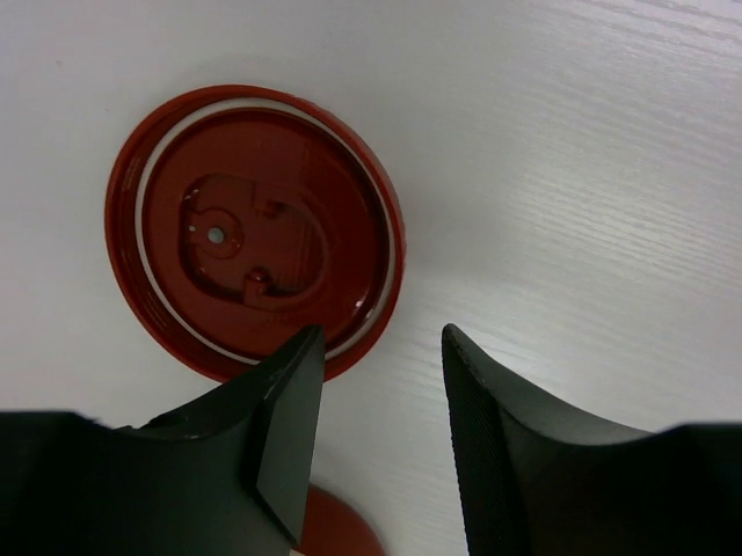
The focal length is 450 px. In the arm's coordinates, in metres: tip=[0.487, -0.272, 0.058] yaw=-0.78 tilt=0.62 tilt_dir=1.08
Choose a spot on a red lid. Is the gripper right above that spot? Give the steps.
Red lid: at (253, 219)
Going straight down, the gripper lands at: (395, 309)
Error right in the picture ≈ -0.056 m
Error up in the picture ≈ 0.034 m
Picture right, in the arm's axes = (cos(yaw), sin(yaw)) = (cos(-0.78), sin(-0.78)) = (0.711, -0.703)
Picture up, in the arm's axes = (-sin(yaw), cos(yaw)) = (0.703, 0.711)
Move = error right × picture right + error up × picture up = -0.056 × (0.711, -0.703) + 0.034 × (0.703, 0.711) = (-0.016, 0.064) m
Goal = tip + move = (0.487, -0.272) + (-0.016, 0.064) = (0.471, -0.208) m
Length of the move = √((-0.016)² + 0.064²) = 0.066 m
Lined up (within 0.02 m)? 0.066 ≥ 0.02, so no
